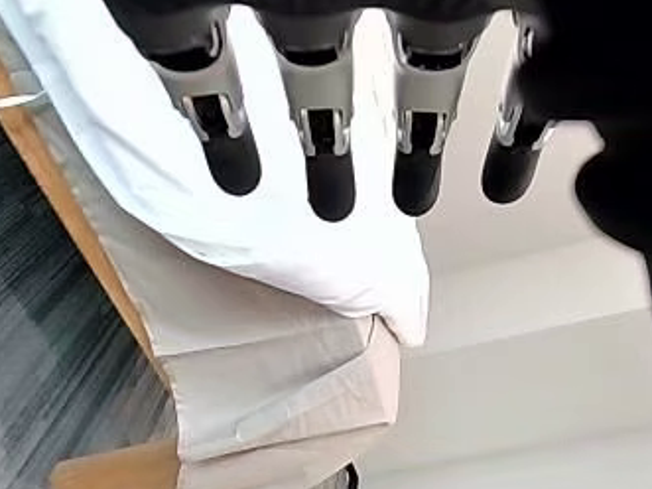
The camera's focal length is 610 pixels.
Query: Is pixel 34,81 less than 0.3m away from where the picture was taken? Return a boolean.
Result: false
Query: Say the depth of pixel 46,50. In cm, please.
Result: about 57.3cm
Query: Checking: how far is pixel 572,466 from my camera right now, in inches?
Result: about 74.4in
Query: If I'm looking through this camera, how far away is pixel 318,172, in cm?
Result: about 17.0cm
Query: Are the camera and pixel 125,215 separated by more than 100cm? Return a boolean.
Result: false
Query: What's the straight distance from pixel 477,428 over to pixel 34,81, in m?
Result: about 1.784m
